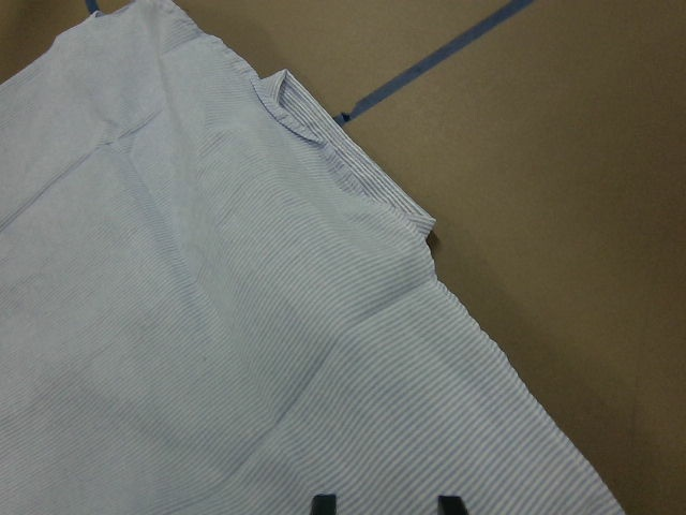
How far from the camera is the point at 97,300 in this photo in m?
0.33

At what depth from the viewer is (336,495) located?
21.4 centimetres

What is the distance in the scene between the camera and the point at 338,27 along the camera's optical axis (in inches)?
14.40

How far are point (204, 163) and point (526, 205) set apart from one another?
20.4 centimetres

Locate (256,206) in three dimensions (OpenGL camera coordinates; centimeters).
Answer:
(-5.1, 2.9, -28.9)

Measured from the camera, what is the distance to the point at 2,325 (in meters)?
0.34

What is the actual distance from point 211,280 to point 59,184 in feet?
0.57

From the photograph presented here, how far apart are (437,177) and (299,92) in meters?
0.12

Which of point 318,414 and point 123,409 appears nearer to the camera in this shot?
point 318,414

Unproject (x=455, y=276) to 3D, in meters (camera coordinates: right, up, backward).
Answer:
(0.061, -0.011, -0.274)

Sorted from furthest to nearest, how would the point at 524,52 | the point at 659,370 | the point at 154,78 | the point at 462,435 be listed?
the point at 154,78 > the point at 524,52 > the point at 659,370 > the point at 462,435

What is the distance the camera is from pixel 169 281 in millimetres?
314

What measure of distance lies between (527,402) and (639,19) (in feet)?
0.81

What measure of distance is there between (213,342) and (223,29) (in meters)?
0.26

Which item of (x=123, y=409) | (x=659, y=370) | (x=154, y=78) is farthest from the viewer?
(x=154, y=78)

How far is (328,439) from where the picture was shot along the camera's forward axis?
0.23m

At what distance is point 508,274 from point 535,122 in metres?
0.10

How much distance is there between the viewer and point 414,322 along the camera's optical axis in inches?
9.30

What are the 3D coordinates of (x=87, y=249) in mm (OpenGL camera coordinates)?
(-180, 4, -346)

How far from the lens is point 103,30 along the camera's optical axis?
1.431ft

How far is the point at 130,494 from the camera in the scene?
0.907 ft

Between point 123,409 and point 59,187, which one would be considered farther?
point 59,187

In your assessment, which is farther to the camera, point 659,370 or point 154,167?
point 154,167
